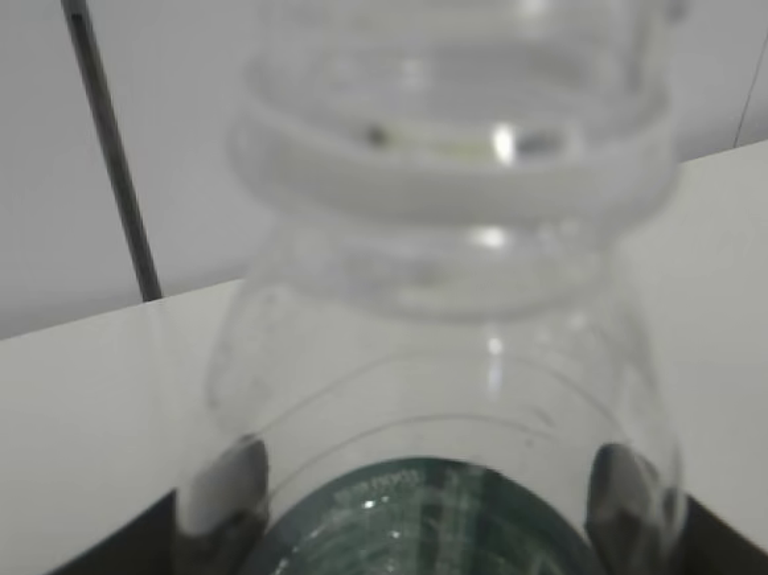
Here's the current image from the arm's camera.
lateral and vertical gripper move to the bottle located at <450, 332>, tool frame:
right 9 mm and down 50 mm
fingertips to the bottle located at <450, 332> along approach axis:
171 mm
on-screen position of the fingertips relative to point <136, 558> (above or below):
above
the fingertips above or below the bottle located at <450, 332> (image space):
below
